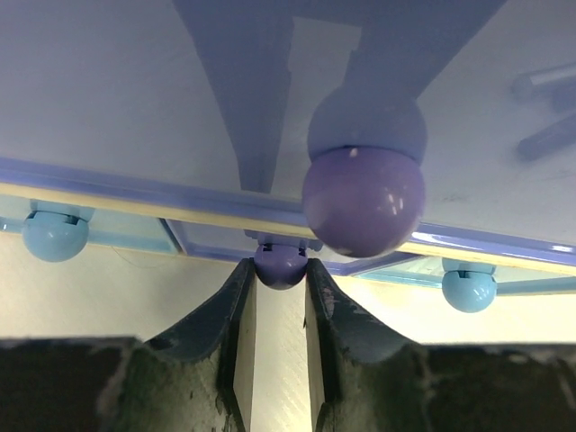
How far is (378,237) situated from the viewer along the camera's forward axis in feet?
0.23

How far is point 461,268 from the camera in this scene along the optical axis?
146 mm

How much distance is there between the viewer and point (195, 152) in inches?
3.12

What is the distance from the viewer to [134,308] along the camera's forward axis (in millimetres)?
160

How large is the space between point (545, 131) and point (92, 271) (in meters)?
0.16

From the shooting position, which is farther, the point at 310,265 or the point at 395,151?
the point at 310,265

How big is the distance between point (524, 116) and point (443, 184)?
0.02 metres

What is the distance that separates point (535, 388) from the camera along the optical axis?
0.03m

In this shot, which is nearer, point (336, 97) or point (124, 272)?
point (336, 97)

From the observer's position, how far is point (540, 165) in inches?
2.95

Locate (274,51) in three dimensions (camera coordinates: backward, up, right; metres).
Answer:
(-0.056, 0.024, -0.002)

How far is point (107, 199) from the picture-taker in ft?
0.30

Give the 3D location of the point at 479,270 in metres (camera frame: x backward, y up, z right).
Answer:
(-0.147, -0.021, 0.072)

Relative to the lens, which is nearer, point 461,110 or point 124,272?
point 461,110

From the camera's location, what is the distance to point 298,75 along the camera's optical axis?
60 millimetres

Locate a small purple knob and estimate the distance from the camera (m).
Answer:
(280, 264), 0.127 m

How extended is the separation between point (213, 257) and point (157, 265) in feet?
0.08

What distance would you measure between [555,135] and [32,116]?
0.312ft
